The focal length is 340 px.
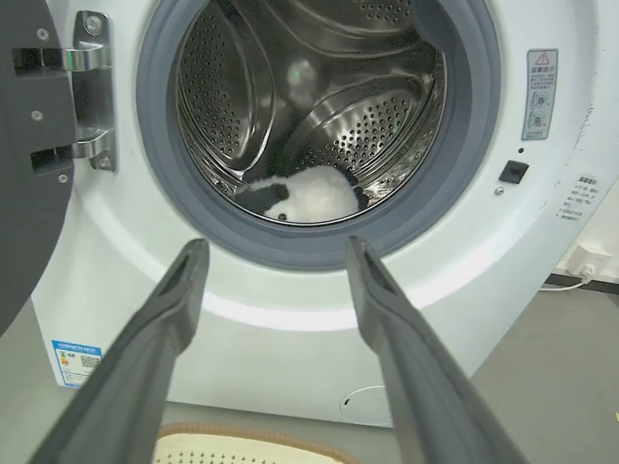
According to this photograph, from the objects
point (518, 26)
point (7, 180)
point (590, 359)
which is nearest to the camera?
point (7, 180)

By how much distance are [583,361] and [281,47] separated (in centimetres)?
103.6

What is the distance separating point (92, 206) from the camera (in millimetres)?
365

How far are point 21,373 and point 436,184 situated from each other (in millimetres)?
703

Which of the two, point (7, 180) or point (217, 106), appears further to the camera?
point (217, 106)

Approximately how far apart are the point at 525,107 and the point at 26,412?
77.2cm

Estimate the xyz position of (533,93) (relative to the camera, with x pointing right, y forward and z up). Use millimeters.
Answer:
(209, 336, 130)

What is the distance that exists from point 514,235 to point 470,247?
0.047m

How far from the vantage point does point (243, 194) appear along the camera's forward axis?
0.483 m

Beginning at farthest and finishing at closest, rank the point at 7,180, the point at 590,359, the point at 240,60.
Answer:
the point at 590,359 → the point at 240,60 → the point at 7,180

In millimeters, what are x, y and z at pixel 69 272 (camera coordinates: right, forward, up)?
(-296, 397, -50)

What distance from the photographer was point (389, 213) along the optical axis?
0.435 meters

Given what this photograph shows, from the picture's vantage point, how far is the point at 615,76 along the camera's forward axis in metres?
0.313

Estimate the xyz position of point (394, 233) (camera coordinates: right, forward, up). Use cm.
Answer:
(9.8, 40.5, -0.1)

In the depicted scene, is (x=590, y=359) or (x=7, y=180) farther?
(x=590, y=359)

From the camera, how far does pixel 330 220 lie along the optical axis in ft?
1.554

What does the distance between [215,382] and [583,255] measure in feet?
3.985

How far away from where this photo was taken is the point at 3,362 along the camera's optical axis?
0.528m

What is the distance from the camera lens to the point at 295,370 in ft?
1.608

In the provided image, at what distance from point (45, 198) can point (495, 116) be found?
0.423m

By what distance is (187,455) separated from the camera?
15.53 inches

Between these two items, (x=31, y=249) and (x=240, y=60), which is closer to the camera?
(x=31, y=249)

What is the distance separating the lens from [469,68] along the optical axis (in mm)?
322
